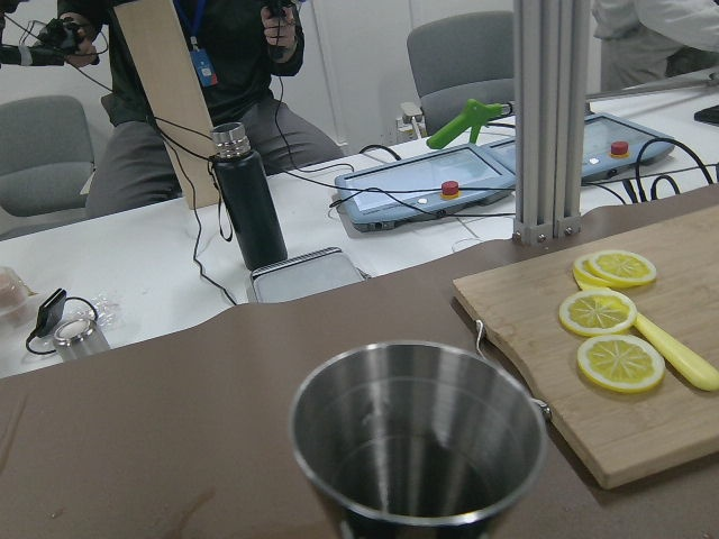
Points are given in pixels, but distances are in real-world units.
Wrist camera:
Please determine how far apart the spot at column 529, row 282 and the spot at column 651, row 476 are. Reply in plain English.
The estimated distance from the spot at column 651, row 476 to the spot at column 529, row 282 is 20.5 cm.

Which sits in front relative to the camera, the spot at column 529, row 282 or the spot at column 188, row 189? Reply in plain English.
Of the spot at column 529, row 282 and the spot at column 188, row 189, nearest the camera position is the spot at column 529, row 282.

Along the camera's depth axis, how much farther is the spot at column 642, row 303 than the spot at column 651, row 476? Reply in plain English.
How much farther the spot at column 642, row 303 is than the spot at column 651, row 476 from the camera: 11.3 cm.

